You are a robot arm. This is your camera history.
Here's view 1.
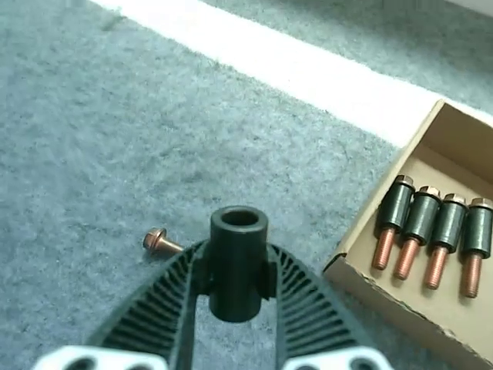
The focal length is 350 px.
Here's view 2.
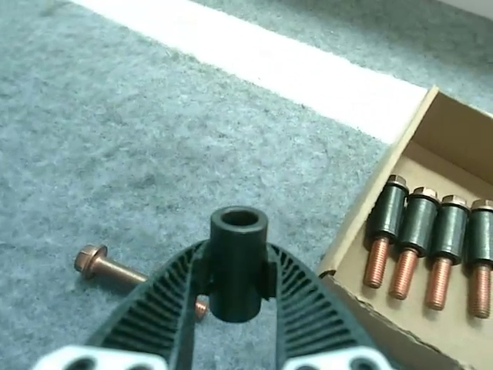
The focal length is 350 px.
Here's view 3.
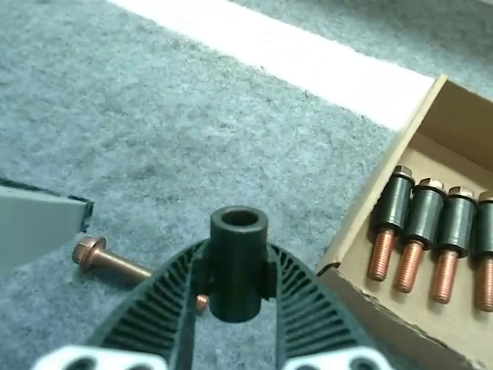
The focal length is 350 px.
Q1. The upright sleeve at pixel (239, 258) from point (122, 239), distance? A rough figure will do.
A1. 120 mm

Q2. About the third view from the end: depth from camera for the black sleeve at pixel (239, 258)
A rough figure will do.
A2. 102 mm

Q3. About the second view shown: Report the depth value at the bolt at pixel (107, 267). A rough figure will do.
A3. 187 mm

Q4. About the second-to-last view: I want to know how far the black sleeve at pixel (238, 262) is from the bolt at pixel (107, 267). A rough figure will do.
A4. 114 mm

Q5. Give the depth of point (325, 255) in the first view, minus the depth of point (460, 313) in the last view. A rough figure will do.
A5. 56 mm

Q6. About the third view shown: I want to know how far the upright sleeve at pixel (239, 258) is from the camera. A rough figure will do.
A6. 103 mm

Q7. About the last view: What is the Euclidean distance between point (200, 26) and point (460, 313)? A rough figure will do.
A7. 281 mm

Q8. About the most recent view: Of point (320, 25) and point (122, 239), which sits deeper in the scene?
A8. point (320, 25)

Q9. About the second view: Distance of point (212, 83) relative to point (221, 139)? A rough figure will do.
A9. 55 mm

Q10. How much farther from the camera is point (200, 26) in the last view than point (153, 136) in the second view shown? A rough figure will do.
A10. 50 mm

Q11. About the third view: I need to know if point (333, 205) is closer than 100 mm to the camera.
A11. no

